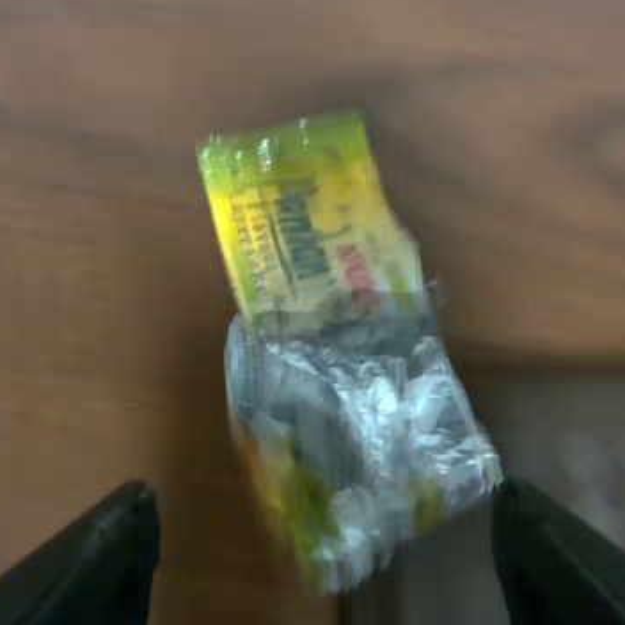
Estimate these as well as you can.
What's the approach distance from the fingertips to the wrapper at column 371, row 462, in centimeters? Roughly 3.5cm.
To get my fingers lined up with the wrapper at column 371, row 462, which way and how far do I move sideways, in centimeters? That's 1.1cm right.
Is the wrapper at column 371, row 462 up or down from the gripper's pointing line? Move the gripper down.
